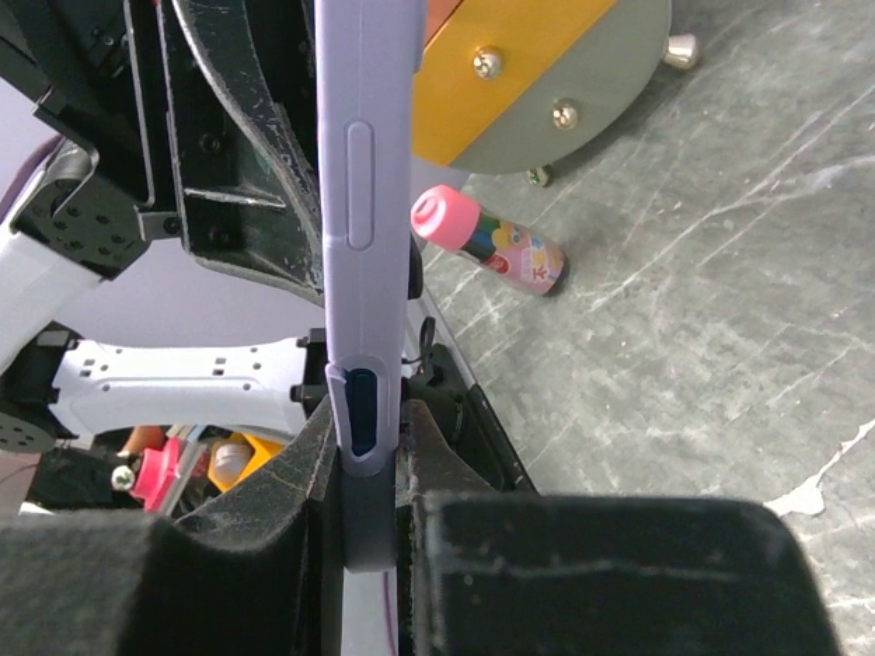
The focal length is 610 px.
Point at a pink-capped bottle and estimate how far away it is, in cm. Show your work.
Position in the image: (487, 238)
Opposite edges: (478, 262), (500, 218)
Apparent span = sqrt((500 - 478)^2 + (262 - 218)^2) = 49 px
Real span ≈ 3.7 cm
Distance = focal length * real span / apparent span = 610 * 3.7 / 49 = 46.1 cm
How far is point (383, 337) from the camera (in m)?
0.095
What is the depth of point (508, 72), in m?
0.442
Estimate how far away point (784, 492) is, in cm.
29.2
